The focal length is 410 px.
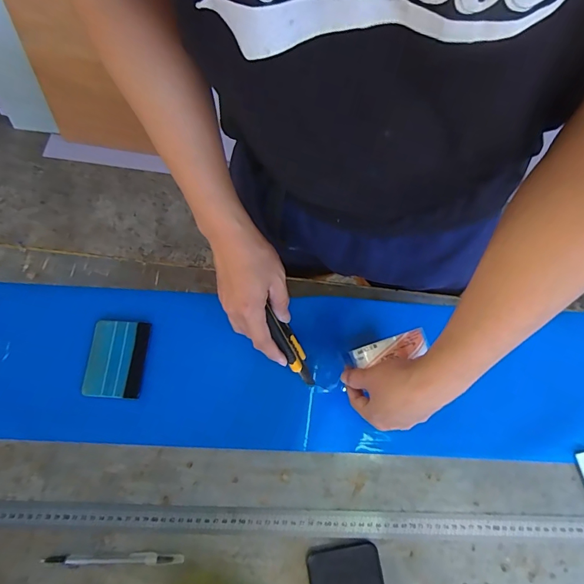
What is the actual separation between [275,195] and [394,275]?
7.88 inches

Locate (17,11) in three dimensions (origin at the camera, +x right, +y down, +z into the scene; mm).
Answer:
(-733, -749, 1091)

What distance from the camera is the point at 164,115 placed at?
0.373m

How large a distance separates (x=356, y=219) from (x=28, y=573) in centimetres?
52.7

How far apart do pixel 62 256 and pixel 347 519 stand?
511mm

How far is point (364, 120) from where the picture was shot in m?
0.291

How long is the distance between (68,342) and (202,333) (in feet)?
0.565

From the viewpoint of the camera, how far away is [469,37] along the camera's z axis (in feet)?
0.672

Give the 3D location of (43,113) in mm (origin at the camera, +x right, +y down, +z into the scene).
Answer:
(-979, -703, 1609)

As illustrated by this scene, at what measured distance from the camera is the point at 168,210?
144.3cm

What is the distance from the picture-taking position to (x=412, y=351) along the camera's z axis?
18.24 inches

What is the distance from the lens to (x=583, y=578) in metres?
0.472

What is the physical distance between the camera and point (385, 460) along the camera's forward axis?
1.660 feet

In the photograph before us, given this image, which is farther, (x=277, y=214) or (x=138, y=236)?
(x=138, y=236)

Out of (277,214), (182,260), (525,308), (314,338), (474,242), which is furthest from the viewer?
(182,260)

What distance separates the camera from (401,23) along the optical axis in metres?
0.225

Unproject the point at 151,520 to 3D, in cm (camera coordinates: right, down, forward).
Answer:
(-16.2, 26.2, 47.1)

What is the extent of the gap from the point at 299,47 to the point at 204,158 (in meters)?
0.172

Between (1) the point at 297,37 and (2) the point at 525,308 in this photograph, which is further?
(2) the point at 525,308

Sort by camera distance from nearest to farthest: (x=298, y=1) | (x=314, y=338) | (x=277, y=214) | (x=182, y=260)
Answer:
(x=298, y=1) < (x=277, y=214) < (x=314, y=338) < (x=182, y=260)

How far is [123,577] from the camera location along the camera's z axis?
0.452 m

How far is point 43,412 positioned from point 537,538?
2.015 feet

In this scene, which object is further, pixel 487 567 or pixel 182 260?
pixel 182 260
